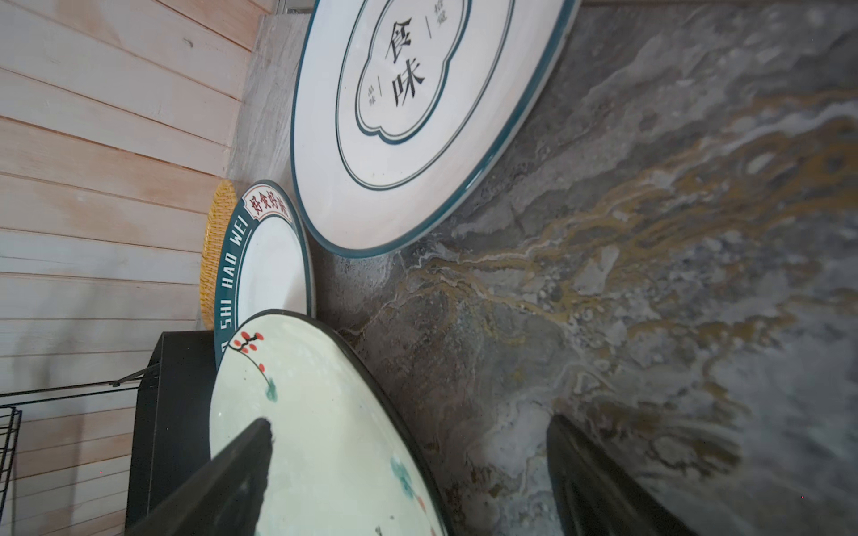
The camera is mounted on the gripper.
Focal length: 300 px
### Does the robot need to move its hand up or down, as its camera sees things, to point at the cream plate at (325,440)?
Down.

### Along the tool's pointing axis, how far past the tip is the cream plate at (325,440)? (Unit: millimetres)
41 mm.

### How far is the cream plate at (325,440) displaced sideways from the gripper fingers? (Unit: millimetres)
Left: 42 mm.

